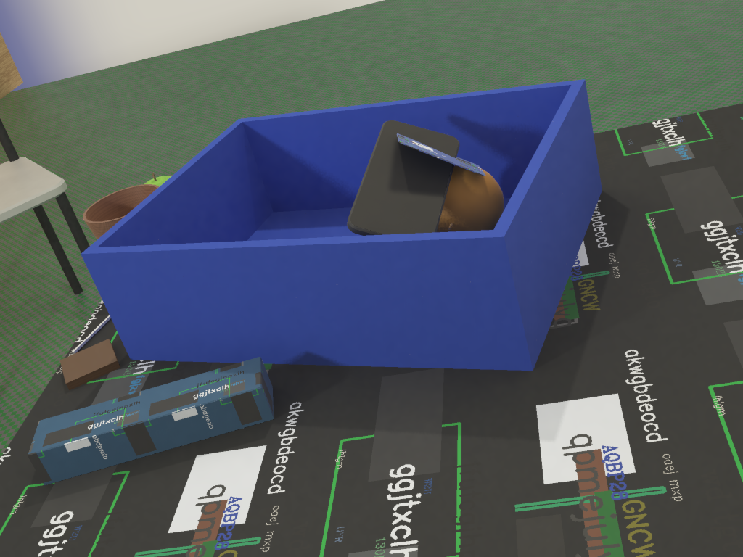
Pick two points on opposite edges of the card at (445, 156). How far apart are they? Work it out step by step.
Actual size ≈ 8.6 cm
Edge pixels: (397, 137), (483, 171)
Size in pixels = √((483 - 397)² + (171 - 137)²) = 92 px
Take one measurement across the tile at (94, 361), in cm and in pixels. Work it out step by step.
Actual size ≈ 5.2 cm
Edge pixels: (63, 375), (114, 353)
Size in pixels = √((114 - 63)² + (375 - 353)²) = 56 px
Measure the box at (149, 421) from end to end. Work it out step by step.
Actual size ≈ 20.0 cm
Edge pixels: (28, 456), (272, 386)
Size in pixels = √((272 - 28)² + (456 - 386)²) = 254 px
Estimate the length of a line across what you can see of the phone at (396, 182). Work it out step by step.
Actual size ≈ 7.7 cm
Edge pixels: (364, 174), (445, 196)
Size in pixels = √((445 - 364)² + (196 - 174)²) = 84 px
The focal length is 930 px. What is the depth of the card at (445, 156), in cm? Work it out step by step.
Depth = focal length × actual size / size in pixels = 930 × 8.6 / 92 = 86.9 cm
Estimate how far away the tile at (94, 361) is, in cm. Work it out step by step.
Depth = focal length × actual size / size in pixels = 930 × 5.2 / 56 = 86.4 cm
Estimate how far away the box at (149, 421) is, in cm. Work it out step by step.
Depth = focal length × actual size / size in pixels = 930 × 20.0 / 254 = 73.2 cm
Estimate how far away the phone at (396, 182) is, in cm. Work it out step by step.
Depth = focal length × actual size / size in pixels = 930 × 7.7 / 84 = 85.2 cm
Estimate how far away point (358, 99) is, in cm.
382.4
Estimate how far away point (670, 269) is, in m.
0.788
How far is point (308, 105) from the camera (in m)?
3.935
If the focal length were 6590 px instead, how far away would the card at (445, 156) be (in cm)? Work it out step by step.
Depth = focal length × actual size / size in pixels = 6590 × 8.6 / 92 = 616.0 cm
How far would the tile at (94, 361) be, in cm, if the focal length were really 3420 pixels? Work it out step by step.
Depth = focal length × actual size / size in pixels = 3420 × 5.2 / 56 = 317.6 cm
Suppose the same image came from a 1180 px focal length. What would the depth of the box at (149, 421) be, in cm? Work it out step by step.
Depth = focal length × actual size / size in pixels = 1180 × 20.0 / 254 = 92.9 cm
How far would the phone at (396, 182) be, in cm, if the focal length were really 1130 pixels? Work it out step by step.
Depth = focal length × actual size / size in pixels = 1130 × 7.7 / 84 = 103.6 cm
